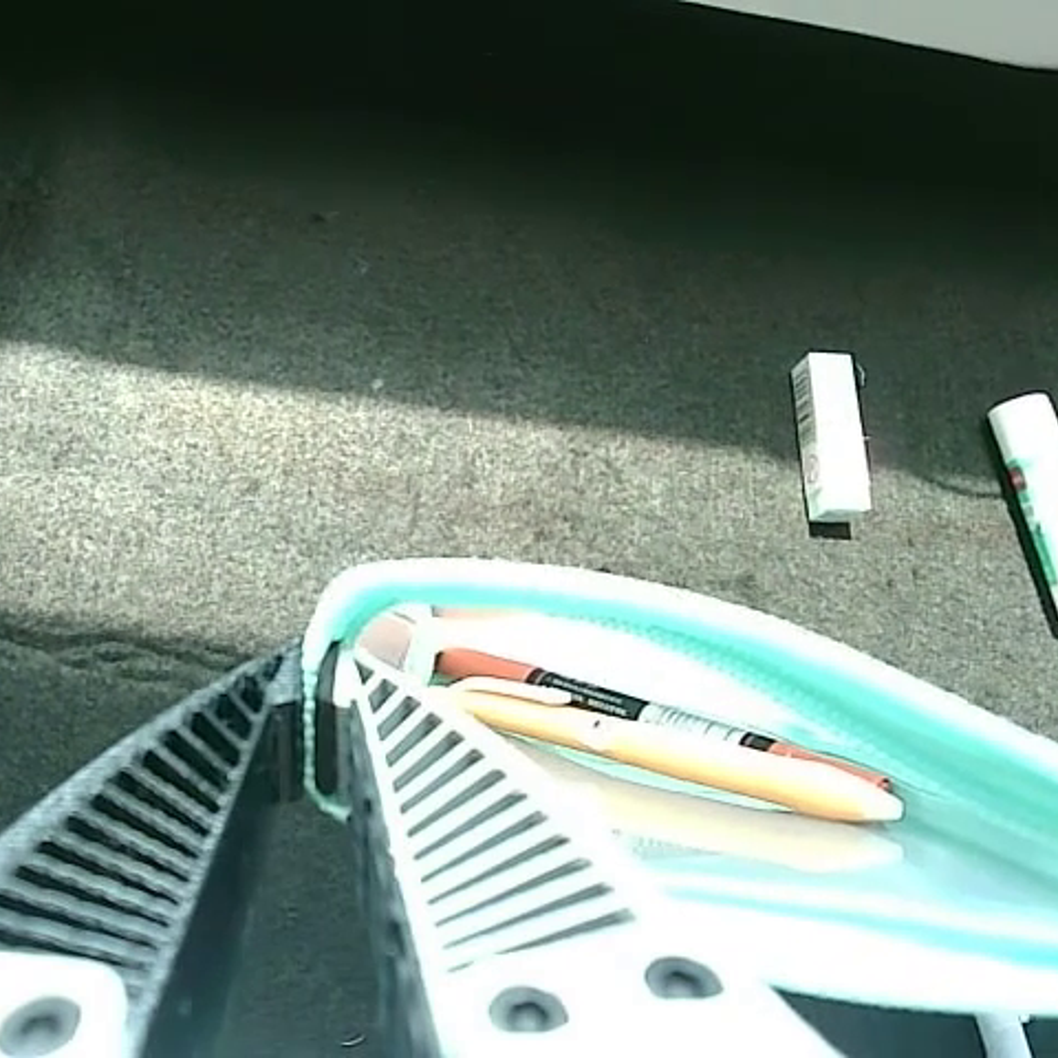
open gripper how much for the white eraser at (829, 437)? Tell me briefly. Something like 2.2 cm.
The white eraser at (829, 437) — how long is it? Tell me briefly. Around 6.2 cm, longest side.
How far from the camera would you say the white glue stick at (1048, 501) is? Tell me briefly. About 33.6 cm.
